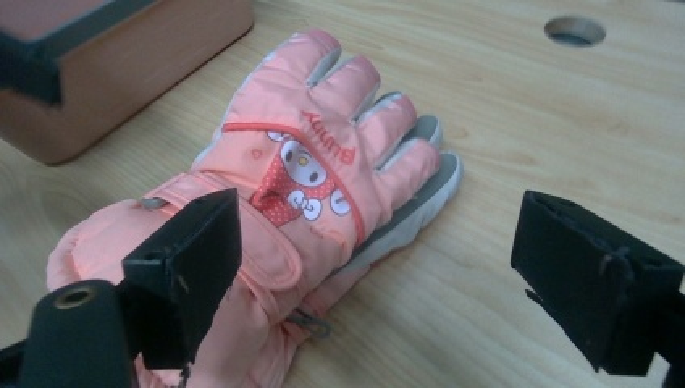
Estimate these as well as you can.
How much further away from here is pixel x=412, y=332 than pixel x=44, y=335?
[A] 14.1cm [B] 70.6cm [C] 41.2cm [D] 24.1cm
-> [A] 14.1cm
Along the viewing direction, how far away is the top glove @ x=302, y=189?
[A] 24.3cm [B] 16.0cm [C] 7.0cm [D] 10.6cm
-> [B] 16.0cm
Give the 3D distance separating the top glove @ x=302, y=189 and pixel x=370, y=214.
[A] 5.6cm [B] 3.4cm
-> [B] 3.4cm
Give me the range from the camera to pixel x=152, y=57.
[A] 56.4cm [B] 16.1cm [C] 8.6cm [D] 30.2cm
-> [D] 30.2cm
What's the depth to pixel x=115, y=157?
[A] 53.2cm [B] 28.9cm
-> [B] 28.9cm
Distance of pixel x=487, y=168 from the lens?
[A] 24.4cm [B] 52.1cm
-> [A] 24.4cm
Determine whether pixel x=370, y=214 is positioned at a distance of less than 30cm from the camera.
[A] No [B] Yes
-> [B] Yes
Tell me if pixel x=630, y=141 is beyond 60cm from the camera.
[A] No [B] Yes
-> [A] No
